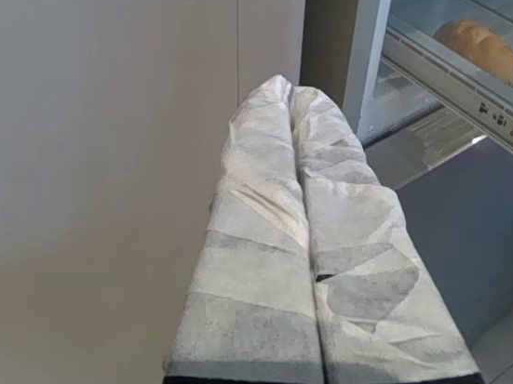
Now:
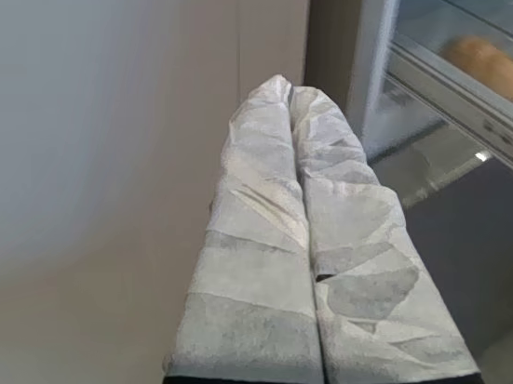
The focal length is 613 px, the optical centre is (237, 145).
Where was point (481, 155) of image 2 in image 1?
[477, 138]
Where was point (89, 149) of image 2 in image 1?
[90, 130]
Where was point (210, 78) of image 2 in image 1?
[209, 61]
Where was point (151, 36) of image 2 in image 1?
[150, 18]
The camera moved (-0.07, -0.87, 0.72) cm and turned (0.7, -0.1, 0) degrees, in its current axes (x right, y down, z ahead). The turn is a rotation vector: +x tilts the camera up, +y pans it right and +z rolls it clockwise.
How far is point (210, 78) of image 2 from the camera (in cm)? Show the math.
Match in image 1: (209, 61)
Lens distortion: small
Without the rotation = (209, 61) rotated by (-0.7, 0.1, 0) degrees = (210, 69)
Shift in y = 69 - 78 = -9 px, too small to triangulate
Estimated depth ≈ 48.0 cm
